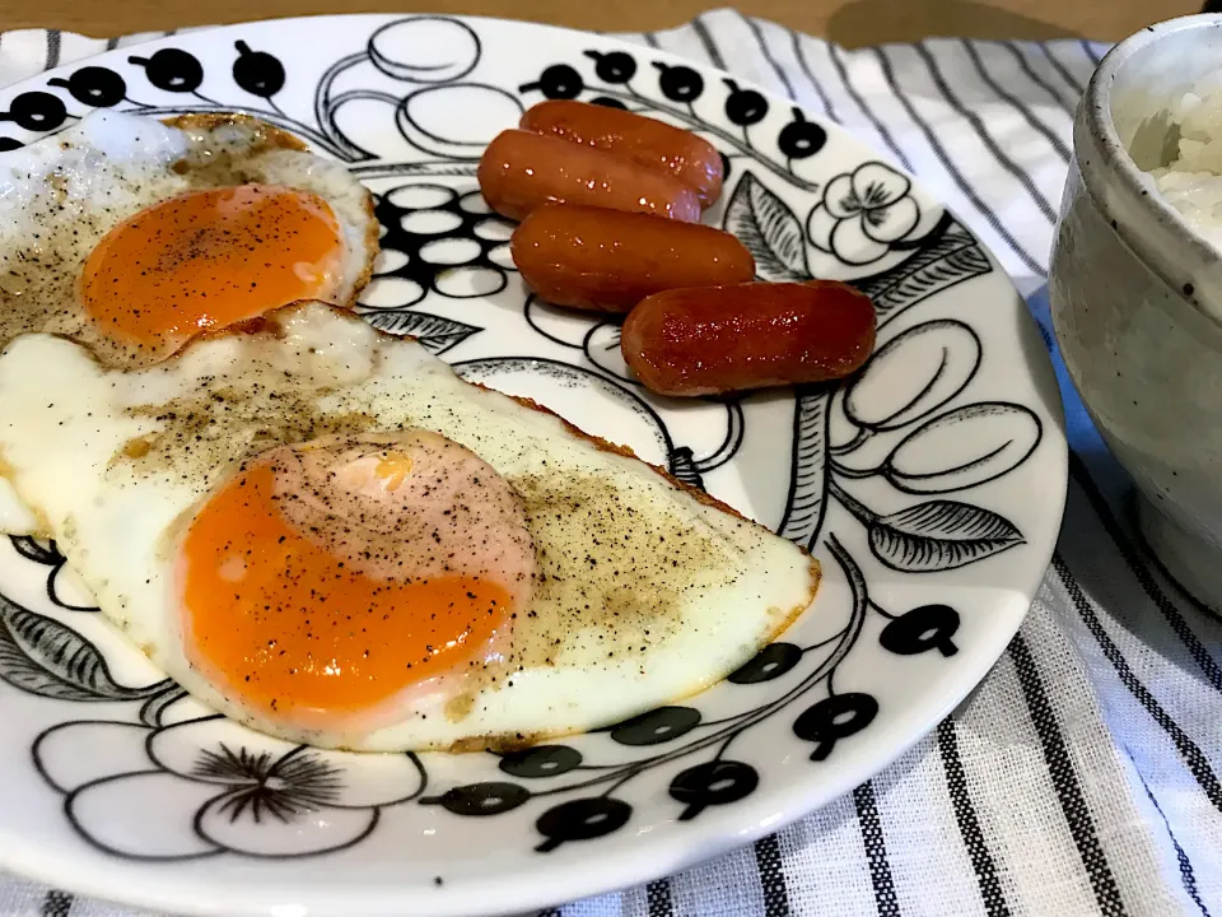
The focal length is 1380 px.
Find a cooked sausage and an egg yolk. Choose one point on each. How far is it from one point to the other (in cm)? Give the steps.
Cooked sausage: at (747, 336), depth ≈ 24.6 cm
Egg yolk: at (351, 576), depth ≈ 19.9 cm
Difference across the image ≈ 7.3 cm
Depth difference = 24.6 - 19.9 = 4.7 cm
Distance = sqrt(difference across the image^2 + depth difference^2) = sqrt(7.3^2 + 4.7^2) = 8.7 cm
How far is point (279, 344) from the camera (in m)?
0.239
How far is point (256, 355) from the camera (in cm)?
23.6
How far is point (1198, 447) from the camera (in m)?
0.192
